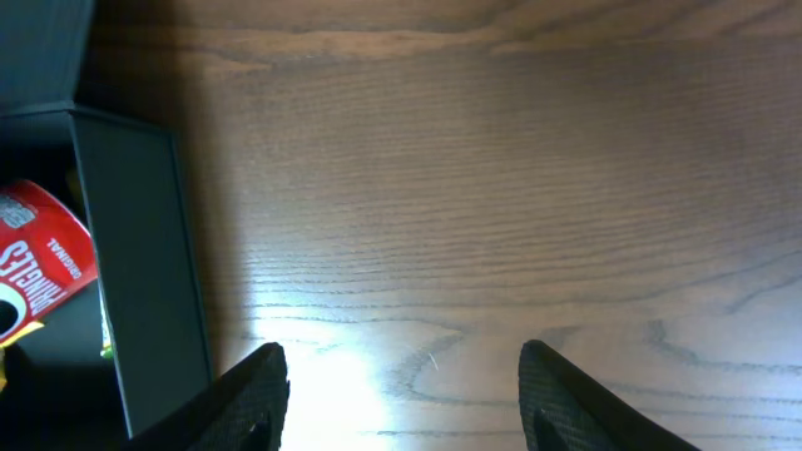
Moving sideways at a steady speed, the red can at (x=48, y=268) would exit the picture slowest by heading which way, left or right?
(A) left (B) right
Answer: B
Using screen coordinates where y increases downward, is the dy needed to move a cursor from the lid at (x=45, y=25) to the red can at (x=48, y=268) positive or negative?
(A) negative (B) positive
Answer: B
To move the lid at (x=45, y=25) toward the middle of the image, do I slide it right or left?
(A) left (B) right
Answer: B
